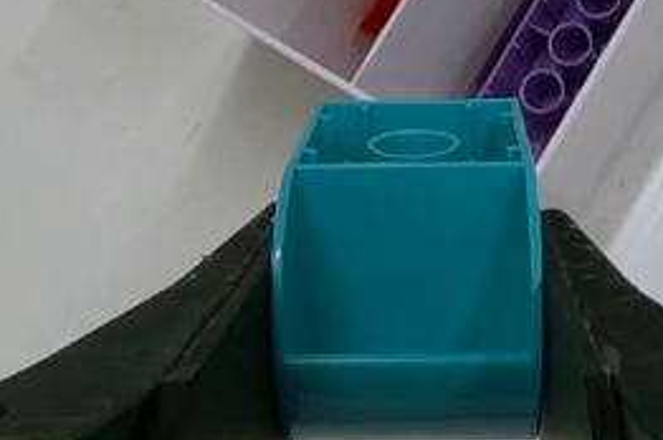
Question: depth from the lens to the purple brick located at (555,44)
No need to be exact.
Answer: 289 mm

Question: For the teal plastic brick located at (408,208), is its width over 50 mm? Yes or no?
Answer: no

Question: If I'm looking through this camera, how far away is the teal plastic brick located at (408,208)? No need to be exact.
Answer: 124 mm

